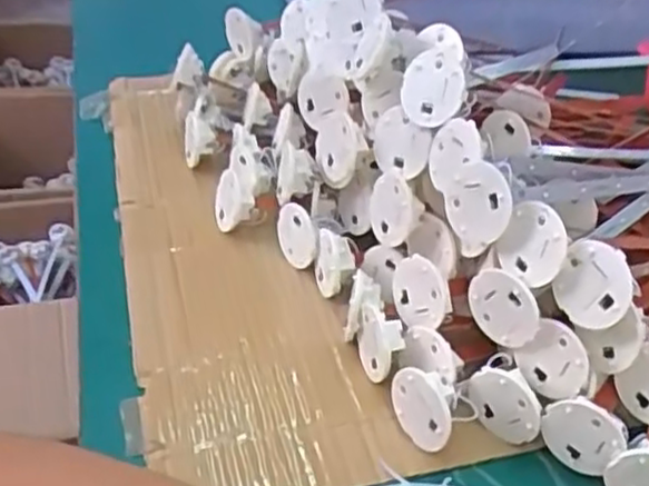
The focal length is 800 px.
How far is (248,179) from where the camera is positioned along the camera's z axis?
0.500m

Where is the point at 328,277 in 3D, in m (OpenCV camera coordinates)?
(0.003, 0.019, 0.443)

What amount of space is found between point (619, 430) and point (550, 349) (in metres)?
0.046

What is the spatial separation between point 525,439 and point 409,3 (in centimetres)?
44.0

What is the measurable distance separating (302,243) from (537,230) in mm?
159

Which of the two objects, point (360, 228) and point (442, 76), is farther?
point (360, 228)

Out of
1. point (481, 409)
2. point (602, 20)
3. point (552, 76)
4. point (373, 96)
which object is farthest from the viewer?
point (602, 20)

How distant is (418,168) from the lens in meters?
0.408

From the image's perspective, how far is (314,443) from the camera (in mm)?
368

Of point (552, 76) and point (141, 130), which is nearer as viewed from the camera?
point (141, 130)

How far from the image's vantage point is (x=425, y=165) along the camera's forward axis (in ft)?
1.330

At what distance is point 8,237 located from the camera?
1222mm

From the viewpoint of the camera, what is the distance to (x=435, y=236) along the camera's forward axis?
401 mm

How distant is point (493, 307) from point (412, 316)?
47 millimetres

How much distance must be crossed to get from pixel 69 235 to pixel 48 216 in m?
0.039

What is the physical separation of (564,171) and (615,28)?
437 millimetres

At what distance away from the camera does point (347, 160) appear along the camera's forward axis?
42.9 centimetres

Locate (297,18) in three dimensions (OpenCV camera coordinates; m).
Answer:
(-0.017, -0.150, 0.538)

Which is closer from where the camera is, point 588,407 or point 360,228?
point 588,407

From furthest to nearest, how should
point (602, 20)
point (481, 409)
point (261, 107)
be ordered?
point (602, 20) > point (261, 107) > point (481, 409)

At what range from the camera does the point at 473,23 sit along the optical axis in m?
0.729

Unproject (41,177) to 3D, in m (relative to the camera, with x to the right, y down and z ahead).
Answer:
(-0.516, -0.121, 1.547)

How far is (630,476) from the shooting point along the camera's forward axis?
329 mm
